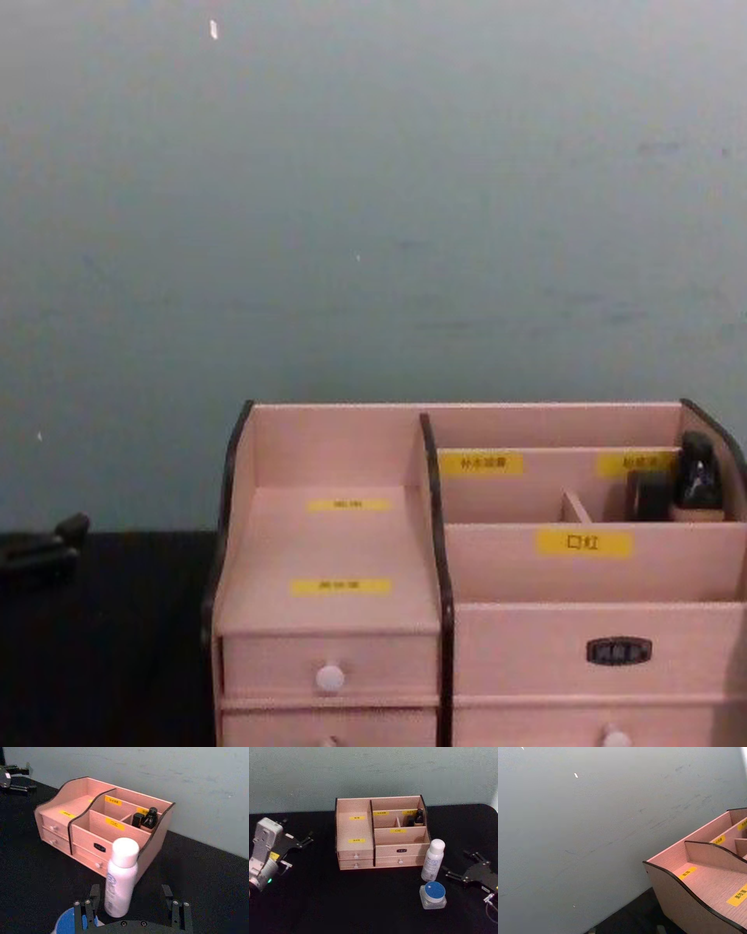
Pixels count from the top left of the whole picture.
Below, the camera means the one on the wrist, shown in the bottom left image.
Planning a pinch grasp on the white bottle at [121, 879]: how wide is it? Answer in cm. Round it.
About 4 centimetres across.
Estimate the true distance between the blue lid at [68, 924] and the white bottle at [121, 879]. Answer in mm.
It comes to 93 millimetres.
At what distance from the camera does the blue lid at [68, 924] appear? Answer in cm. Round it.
Depth: 20 centimetres.
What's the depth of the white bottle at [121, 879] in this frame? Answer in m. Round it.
The white bottle at [121, 879] sits about 0.21 metres away.
